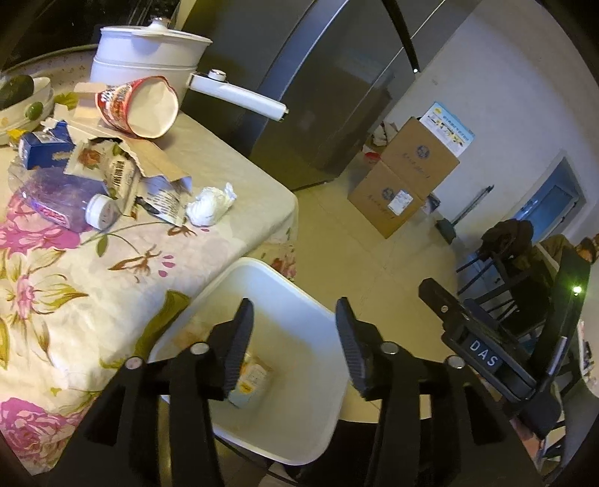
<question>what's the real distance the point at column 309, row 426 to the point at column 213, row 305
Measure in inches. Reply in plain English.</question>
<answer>8.7 in</answer>
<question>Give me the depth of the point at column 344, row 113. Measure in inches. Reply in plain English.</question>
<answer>Depth: 26.8 in.</answer>
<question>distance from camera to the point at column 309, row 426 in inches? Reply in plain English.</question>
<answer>I'd say 9.4 in.</answer>
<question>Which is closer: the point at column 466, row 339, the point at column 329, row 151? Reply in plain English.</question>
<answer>It looks like the point at column 466, row 339 is nearer.</answer>
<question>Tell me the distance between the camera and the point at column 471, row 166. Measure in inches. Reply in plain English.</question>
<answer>The point at column 471, row 166 sits about 69.7 in away.</answer>
